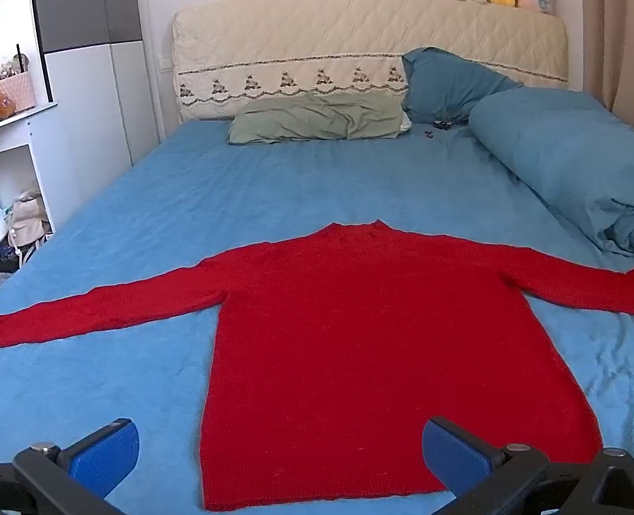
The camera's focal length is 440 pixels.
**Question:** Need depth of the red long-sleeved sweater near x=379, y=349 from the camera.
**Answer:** 20 in

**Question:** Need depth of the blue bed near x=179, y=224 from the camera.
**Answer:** 36 in

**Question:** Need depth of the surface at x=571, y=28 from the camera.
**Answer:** 59 in

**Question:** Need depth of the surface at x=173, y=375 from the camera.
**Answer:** 19 in

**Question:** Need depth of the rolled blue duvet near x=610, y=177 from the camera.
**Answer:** 26 in

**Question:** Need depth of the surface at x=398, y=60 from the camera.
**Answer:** 67 in

